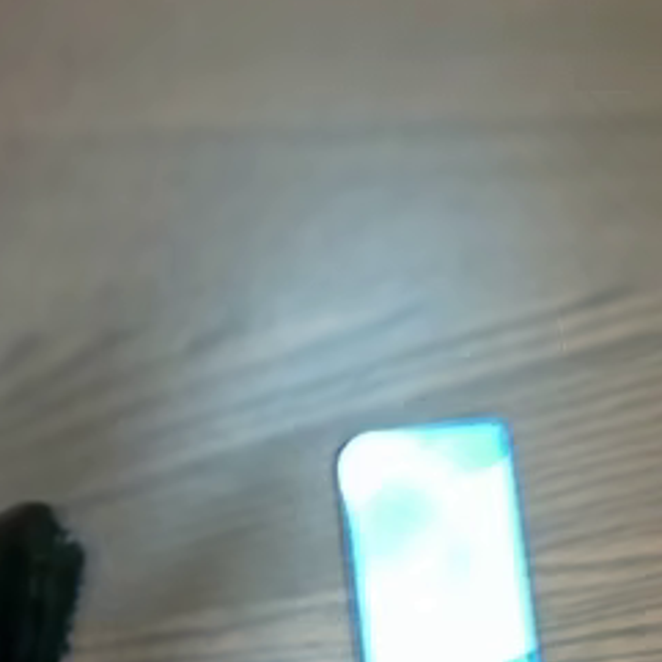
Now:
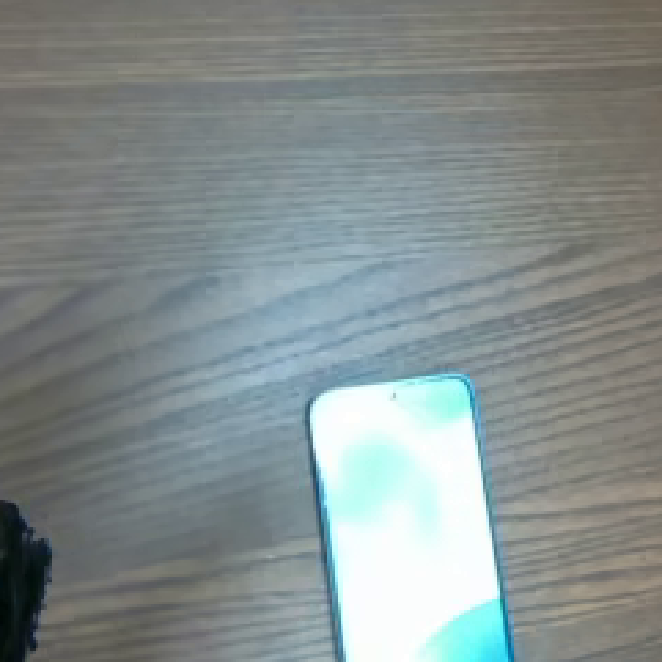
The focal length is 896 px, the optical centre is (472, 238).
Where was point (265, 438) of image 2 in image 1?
[293, 484]
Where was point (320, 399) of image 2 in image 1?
[350, 444]
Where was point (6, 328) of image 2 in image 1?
[36, 372]
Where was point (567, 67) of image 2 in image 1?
[599, 109]
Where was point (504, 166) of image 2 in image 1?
[535, 209]
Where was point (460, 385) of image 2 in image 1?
[493, 431]
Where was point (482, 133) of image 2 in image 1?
[513, 176]
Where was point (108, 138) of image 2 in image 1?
[140, 181]
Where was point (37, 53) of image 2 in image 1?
[72, 96]
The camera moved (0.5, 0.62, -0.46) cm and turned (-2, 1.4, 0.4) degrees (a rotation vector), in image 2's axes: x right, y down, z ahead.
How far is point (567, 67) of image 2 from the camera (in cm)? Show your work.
Match in image 1: (599, 109)
Lens distortion: small
With the camera's turn undone = (599, 109) rotated by (2, -1.4, -0.4) degrees = (576, 77)
Shift in y = 77 − 67 = 10 px
Pixels from centre = 77 − 238 = -161 px
Depth = (focal length × move down − pixels from centre × move ahead) ÷ shift = (896 × 0.62 − (-161) × (-0.46)) ÷ 10 = (555.52 − 74.06) ÷ 10 = 481.46 ÷ 10 = 48.1 cm
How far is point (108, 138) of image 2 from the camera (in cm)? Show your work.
Match in image 1: (140, 181)
Lens distortion: small
With the camera's turn undone = (140, 181) rotated by (2, -1.4, -0.4) degrees = (113, 151)
Shift in y = 151 − 138 = 13 px
Pixels from centre = 151 − 238 = -87 px
Depth = (focal length × move down − pixels from centre × move ahead) ÷ shift = (896 × 0.62 − (-87) × (-0.46)) ÷ 13 = (555.52 − 40.02) ÷ 13 = 515.5 ÷ 13 = 39.7 cm
